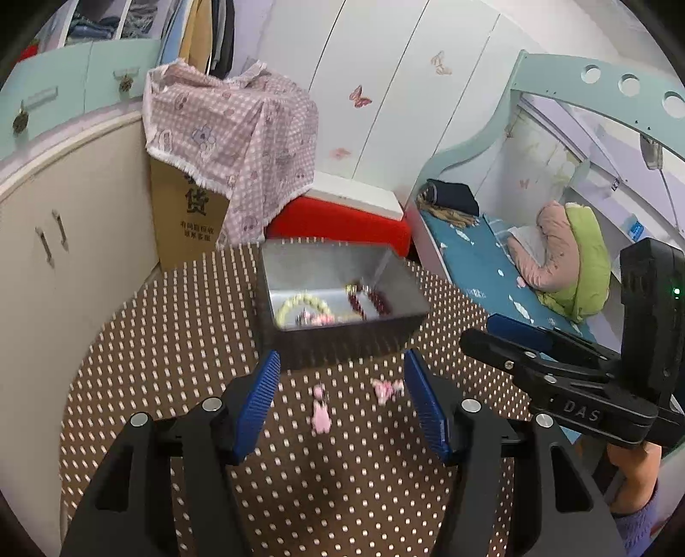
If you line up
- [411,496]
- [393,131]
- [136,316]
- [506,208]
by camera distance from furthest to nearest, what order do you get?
[506,208] → [393,131] → [136,316] → [411,496]

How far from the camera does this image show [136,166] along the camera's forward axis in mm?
638

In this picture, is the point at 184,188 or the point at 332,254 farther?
the point at 184,188

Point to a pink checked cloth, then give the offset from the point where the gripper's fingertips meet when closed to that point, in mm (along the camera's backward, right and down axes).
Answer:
(230, 141), offset (-505, -329, -459)

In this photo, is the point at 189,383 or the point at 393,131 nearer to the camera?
the point at 189,383

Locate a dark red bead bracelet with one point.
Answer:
[375,299]

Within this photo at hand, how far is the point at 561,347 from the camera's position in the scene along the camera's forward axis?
149 mm

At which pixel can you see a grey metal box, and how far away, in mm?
(337,329), 195 mm

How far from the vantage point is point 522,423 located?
64mm

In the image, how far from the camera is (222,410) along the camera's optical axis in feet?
0.228

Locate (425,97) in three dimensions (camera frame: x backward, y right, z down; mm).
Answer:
(-1146, 453, -1055)

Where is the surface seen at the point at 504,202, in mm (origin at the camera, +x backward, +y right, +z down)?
(-1546, 1127, -596)

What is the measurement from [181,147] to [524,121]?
183.4 centimetres

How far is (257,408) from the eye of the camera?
83 mm

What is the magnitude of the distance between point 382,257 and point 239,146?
630mm

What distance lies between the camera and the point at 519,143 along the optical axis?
1246 millimetres

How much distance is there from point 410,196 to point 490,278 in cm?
75.6

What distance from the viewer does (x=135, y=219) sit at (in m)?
0.747

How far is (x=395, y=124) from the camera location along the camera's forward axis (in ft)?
4.186

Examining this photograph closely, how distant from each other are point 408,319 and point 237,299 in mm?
171

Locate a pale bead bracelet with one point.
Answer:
(302,306)

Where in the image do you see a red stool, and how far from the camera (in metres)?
(337, 222), 1.327 metres
